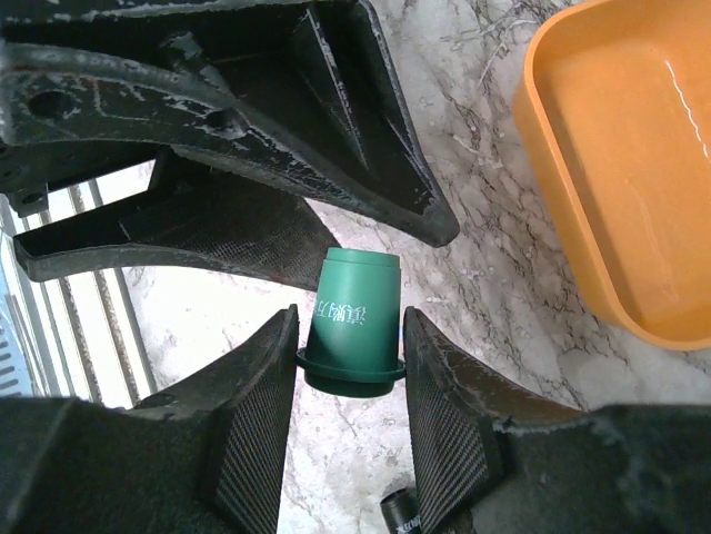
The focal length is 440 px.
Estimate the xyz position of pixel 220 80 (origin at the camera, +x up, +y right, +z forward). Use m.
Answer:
(0.042, -0.031, 0.097)

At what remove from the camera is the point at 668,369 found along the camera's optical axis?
0.340m

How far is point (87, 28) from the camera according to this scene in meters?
0.080

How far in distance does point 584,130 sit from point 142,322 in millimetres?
390

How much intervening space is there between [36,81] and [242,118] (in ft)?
0.125

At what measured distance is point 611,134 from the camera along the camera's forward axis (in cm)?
35.1

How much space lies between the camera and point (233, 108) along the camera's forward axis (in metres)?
0.096

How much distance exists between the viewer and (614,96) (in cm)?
35.3

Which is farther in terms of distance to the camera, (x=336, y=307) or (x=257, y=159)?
(x=336, y=307)

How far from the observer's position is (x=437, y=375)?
90mm

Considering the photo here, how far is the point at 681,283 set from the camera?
1.115 ft

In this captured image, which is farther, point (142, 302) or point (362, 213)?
point (142, 302)

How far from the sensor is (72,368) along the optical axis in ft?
1.145

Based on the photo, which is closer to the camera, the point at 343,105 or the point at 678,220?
the point at 343,105

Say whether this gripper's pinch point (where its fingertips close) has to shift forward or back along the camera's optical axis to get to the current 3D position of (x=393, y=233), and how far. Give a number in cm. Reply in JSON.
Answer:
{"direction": "forward", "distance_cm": 20.4}

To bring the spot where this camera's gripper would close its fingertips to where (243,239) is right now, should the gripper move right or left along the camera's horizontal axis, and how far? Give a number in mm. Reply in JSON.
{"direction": "left", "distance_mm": 37}

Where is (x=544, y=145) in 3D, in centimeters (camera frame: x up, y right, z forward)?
(8.5, 12.8, 29.7)

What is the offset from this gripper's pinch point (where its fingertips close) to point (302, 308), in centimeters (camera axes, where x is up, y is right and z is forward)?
(-1.3, -3.8, 20.0)

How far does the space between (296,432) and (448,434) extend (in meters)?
0.303

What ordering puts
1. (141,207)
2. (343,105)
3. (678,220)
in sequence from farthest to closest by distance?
(678,220)
(141,207)
(343,105)

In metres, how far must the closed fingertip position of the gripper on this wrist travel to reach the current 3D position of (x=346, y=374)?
0.027

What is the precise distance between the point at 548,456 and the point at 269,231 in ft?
0.479

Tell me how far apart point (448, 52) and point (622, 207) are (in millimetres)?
191

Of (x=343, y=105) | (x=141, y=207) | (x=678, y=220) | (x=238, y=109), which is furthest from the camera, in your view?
(x=678, y=220)

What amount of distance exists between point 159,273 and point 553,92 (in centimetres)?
35.4

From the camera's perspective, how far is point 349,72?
0.137 m

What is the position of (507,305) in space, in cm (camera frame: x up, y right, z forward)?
(-2.9, 11.9, 34.7)
